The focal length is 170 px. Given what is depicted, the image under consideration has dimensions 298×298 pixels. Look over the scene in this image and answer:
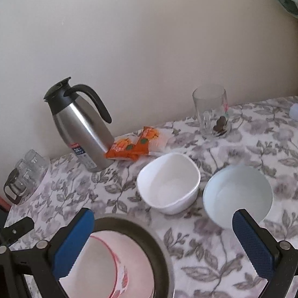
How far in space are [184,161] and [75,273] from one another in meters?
0.30

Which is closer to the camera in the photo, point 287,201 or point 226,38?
point 287,201

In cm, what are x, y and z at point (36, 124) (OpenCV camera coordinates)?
(-48.1, -11.2, 58.3)

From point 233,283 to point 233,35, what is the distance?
580 millimetres

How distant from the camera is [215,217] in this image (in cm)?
22.7

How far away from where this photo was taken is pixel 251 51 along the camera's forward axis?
371mm

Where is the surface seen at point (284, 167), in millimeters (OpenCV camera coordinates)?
(275, 34, 255)

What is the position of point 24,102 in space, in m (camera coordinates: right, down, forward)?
(-0.509, -0.196, 0.517)

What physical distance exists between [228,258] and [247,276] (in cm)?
4.5

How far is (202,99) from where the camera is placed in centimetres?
33.5

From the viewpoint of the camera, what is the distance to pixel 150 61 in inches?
17.17

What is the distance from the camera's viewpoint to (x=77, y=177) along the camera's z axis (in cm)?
49.8

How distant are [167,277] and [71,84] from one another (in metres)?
0.57

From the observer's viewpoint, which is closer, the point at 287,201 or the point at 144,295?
the point at 144,295

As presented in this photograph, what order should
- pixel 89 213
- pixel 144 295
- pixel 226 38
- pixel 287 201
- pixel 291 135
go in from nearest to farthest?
pixel 89 213 < pixel 144 295 < pixel 287 201 < pixel 291 135 < pixel 226 38

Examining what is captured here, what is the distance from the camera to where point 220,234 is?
0.23 metres

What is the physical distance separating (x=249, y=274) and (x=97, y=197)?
0.38 m

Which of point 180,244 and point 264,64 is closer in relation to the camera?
point 180,244

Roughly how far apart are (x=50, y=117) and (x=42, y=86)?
130mm

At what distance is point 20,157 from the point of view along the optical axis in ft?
2.32

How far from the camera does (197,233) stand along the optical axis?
249mm

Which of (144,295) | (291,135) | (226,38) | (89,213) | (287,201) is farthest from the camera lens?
(226,38)

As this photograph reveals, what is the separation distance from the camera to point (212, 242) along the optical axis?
227 millimetres
